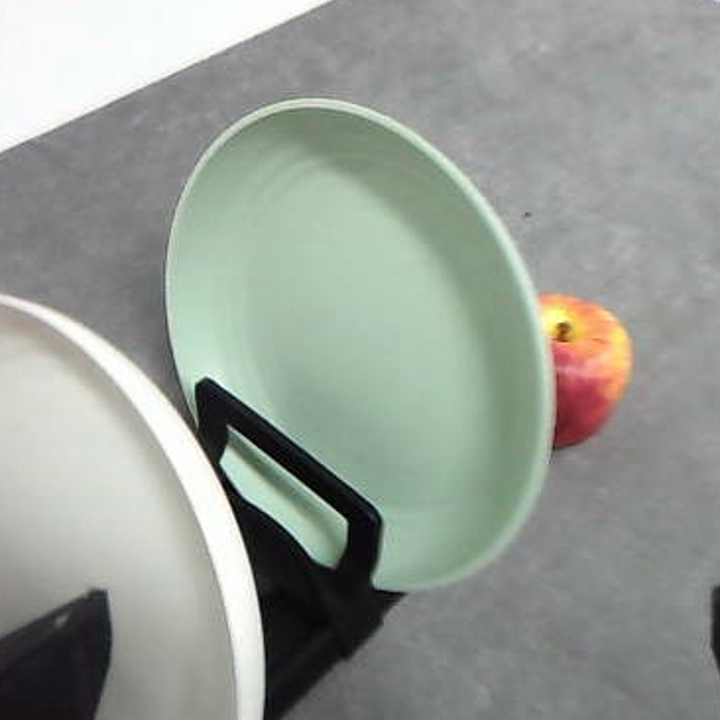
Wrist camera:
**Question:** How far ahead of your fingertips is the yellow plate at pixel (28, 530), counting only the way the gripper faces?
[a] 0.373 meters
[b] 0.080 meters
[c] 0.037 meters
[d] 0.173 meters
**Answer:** [d] 0.173 meters

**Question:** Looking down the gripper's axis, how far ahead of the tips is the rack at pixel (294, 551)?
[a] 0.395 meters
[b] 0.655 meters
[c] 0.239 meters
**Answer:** [c] 0.239 meters

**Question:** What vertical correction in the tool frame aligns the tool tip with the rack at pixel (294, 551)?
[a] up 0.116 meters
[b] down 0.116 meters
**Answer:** [b] down 0.116 meters

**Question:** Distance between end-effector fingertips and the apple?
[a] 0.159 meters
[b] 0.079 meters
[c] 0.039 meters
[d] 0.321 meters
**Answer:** [d] 0.321 meters

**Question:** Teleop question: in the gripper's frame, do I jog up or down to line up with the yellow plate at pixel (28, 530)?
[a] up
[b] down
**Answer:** [b] down

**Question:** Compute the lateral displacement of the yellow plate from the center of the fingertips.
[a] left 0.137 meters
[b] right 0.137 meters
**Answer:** [a] left 0.137 meters

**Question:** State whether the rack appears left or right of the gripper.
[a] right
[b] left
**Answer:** [b] left

